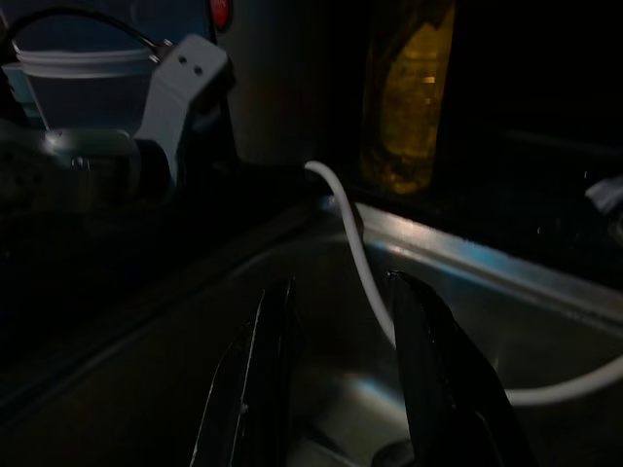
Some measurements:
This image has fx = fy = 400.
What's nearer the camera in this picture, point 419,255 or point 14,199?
Point 14,199

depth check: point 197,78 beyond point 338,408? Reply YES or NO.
NO

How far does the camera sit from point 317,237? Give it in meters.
0.381 m

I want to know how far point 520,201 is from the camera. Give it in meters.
0.357 m

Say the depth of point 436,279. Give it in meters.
0.342 m

